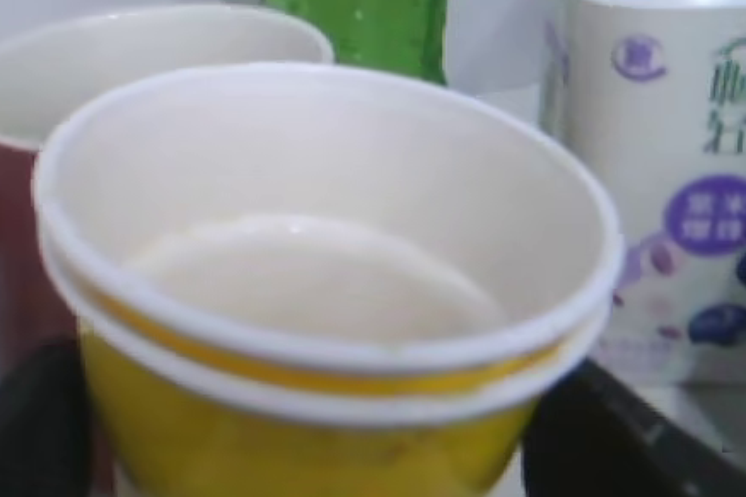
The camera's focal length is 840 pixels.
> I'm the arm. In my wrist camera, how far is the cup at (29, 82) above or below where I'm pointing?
You need 2.6 cm up.
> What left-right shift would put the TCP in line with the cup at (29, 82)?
Approximately 5.9 cm to the left.
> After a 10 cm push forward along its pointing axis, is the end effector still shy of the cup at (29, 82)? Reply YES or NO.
NO.
